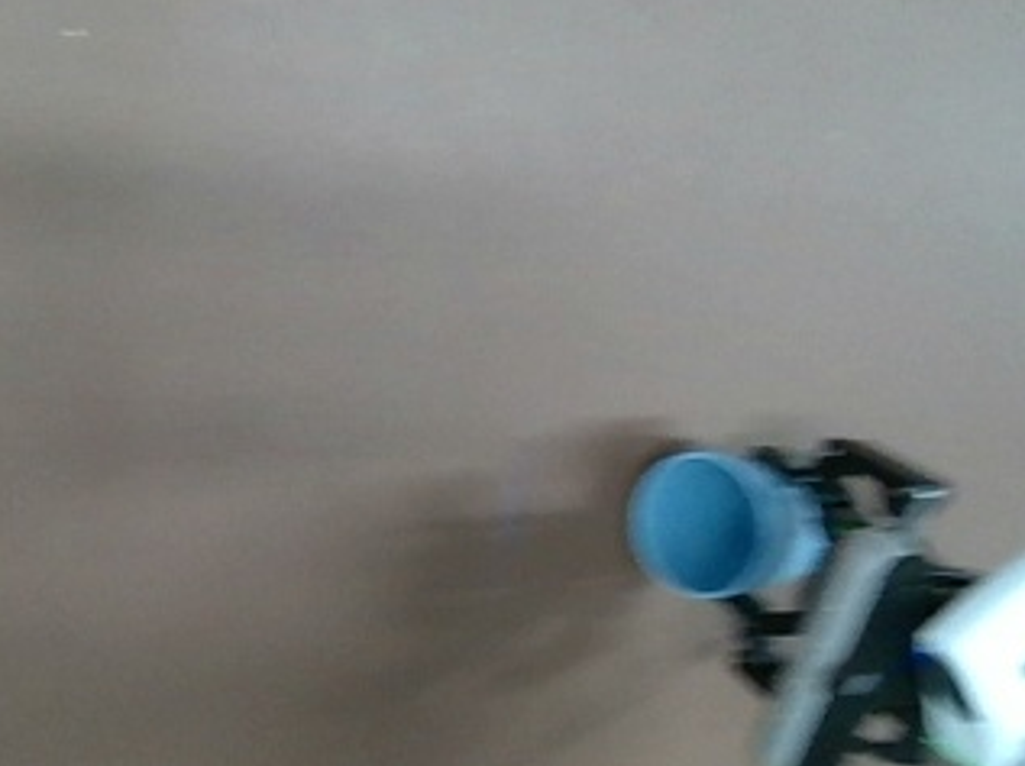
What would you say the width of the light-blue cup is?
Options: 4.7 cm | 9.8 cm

9.8 cm

